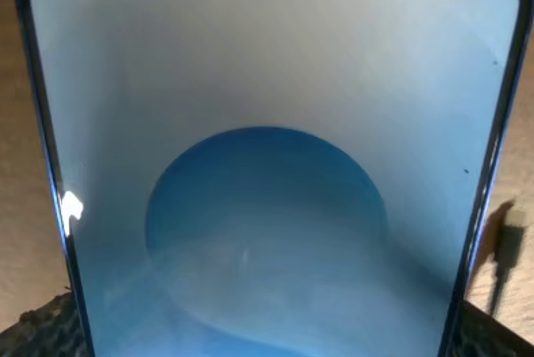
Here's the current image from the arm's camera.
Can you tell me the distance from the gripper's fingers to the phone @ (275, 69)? Roughly 0.056 meters.
